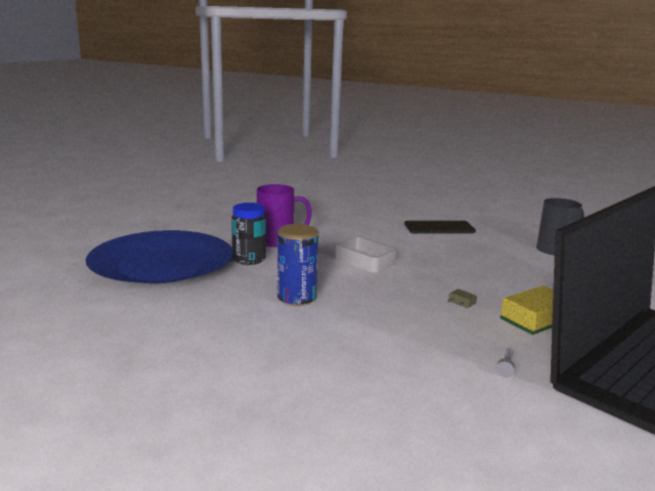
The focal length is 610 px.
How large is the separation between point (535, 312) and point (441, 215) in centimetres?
58.9

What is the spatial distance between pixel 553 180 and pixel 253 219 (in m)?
1.098

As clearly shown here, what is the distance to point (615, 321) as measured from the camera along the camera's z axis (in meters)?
0.913

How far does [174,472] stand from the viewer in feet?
2.066

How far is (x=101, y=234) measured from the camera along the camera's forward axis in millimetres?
1280

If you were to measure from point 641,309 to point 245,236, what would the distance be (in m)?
0.672

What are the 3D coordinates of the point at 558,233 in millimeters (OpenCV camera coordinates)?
(277, -14, 748)

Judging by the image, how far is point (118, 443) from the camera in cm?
66.7

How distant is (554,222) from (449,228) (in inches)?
8.80

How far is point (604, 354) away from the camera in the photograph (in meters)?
0.869

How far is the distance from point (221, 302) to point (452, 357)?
38.0 cm

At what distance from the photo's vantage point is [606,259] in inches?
33.61

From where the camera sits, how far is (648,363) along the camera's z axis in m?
0.848

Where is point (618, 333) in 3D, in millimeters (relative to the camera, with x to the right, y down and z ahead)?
(432, 132, 928)

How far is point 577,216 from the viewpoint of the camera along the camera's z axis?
1.237m

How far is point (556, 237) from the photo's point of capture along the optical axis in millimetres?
751

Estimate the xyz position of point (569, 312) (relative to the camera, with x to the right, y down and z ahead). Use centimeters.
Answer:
(30.8, 8.5, 79.3)
